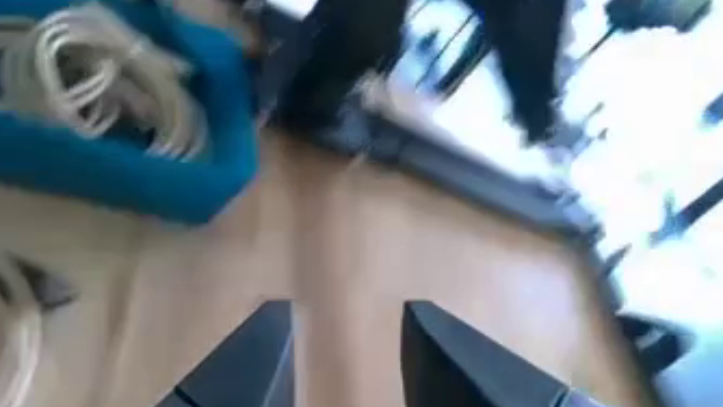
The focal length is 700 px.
At what distance from the camera does the spot at pixel <176, 92> appear? Answer in inches. Answer in a sentence.

From the lens, the spot at pixel <176, 92> is about 21.9 in away.

Is the spot at pixel <314, 276> more than 40 in from where the picture was taken? Answer yes or no.

No.

In terms of distance from the camera, does the spot at pixel <117, 120> exceed the spot at pixel <711, 37>? Answer yes or no.

No.

What is the depth value of the spot at pixel <24, 40>? Answer in inches. Answer in a sentence.

The scene depth at the spot at pixel <24, 40> is 18.3 in.

Depth reading at the spot at pixel <44, 61>? Answer in inches. Answer in a sentence.

From where the picture was taken, the spot at pixel <44, 61> is about 18.0 in away.

How far does the spot at pixel <646, 343> lie from the point of view of this shot? Answer in inches. Answer in a sentence.

From where the picture was taken, the spot at pixel <646, 343> is about 29.1 in away.

What's the spatial distance between the spot at pixel <711, 37> and the spot at pixel <646, 343>? Answer in inches. Answer in a sentence.

From the spot at pixel <711, 37> to the spot at pixel <646, 343> it is 88.8 in.

